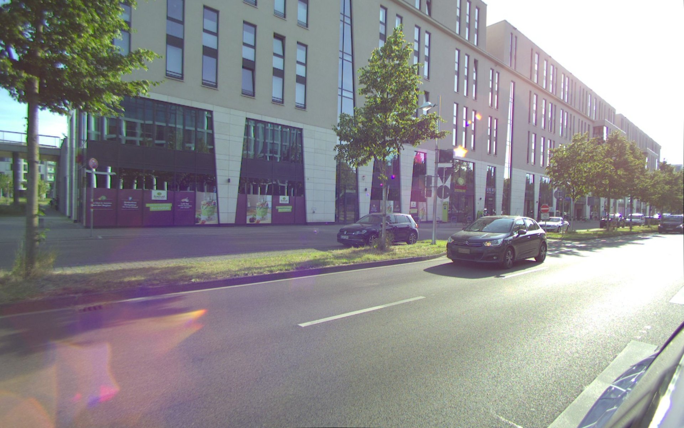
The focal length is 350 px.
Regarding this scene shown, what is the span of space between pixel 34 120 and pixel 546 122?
63.3m

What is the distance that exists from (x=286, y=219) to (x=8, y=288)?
19709 mm

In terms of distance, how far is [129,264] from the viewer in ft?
31.0

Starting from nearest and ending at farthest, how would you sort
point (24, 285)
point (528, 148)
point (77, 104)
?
point (24, 285) → point (77, 104) → point (528, 148)

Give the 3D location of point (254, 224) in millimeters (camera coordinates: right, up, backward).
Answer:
(-5532, -953, -23500)

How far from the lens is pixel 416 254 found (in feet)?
37.7

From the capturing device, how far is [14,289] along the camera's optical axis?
218 inches

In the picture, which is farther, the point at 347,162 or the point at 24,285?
the point at 347,162

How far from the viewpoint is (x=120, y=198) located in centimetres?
1857

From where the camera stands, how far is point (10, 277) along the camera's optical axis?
6048 mm

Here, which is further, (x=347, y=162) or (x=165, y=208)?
(x=165, y=208)

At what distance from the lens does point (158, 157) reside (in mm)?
19669

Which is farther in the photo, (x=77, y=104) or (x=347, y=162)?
(x=347, y=162)

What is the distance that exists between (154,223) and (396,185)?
20620mm

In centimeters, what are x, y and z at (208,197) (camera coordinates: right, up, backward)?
(-787, 72, -2156)

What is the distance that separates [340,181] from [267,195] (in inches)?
260

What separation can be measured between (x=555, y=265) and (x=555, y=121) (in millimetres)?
57031

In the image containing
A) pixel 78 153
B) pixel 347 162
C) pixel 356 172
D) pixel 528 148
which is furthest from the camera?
pixel 528 148

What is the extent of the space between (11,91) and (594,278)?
492 inches

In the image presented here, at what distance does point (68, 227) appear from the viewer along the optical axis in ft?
58.8

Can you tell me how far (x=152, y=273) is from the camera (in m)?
7.19

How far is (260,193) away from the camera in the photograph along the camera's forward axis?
23.9 m

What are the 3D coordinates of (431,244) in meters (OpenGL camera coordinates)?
(3.95, -1.39, -14.84)
